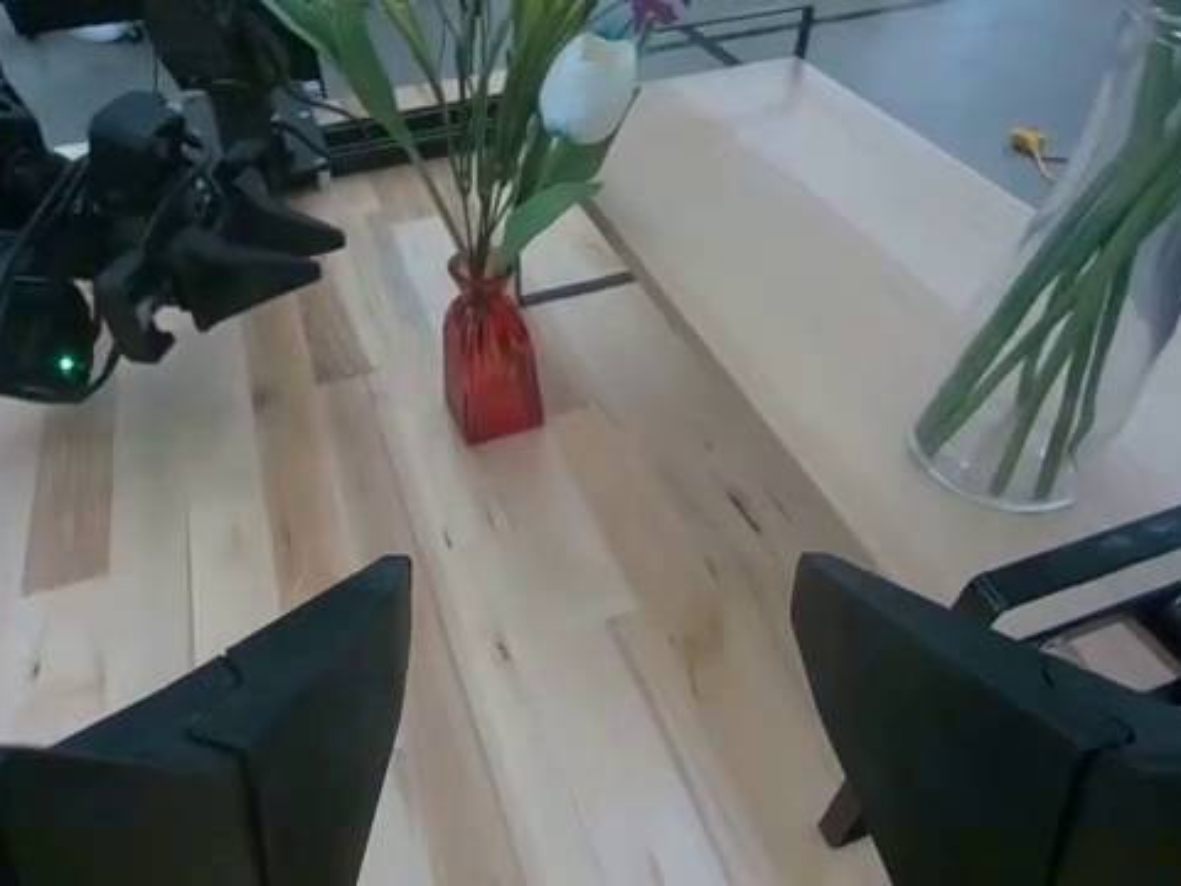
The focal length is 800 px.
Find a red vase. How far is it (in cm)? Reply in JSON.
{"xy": [490, 355], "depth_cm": 46.6}
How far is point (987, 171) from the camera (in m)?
2.366
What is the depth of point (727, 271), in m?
0.358
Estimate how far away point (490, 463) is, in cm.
48.3
